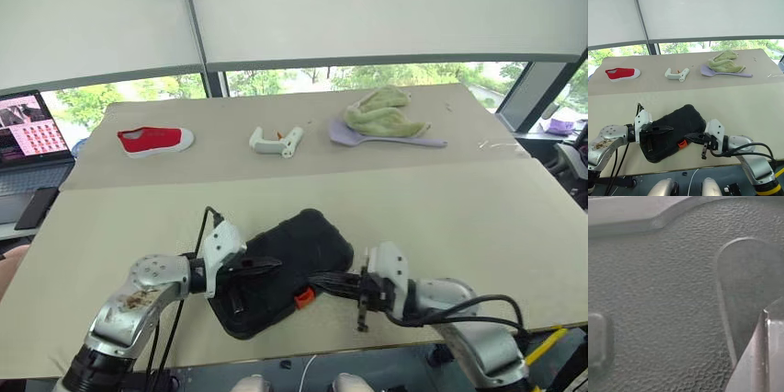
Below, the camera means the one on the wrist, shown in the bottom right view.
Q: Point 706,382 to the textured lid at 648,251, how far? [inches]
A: 2.0 in.
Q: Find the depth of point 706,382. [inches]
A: 3.9 in.
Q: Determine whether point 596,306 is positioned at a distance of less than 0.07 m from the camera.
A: Nope.
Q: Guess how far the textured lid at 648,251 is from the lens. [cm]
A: 13.0 cm.
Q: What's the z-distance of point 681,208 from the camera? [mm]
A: 140 mm.
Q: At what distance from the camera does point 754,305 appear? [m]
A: 0.110 m.
